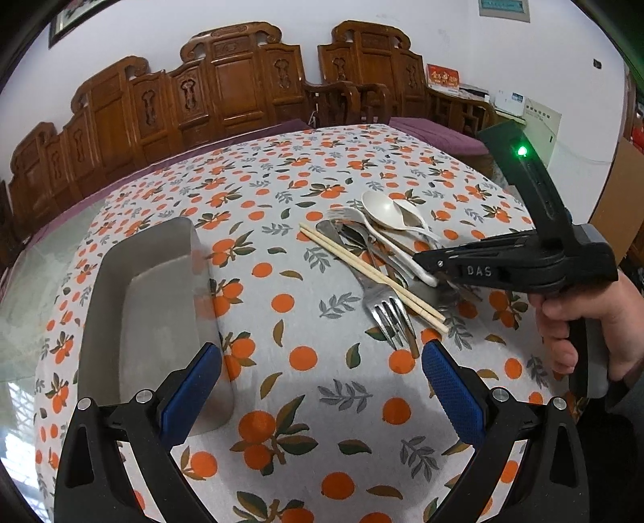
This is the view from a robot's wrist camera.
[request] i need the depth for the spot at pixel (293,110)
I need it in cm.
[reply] 107.3 cm
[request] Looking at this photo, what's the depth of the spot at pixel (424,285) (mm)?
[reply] 224 mm
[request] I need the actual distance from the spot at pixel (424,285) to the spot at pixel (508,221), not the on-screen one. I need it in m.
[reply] 0.231 m
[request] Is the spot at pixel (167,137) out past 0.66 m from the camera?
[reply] Yes
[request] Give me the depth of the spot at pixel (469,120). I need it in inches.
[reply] 38.6 in
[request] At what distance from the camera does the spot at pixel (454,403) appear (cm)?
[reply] 7.6 cm
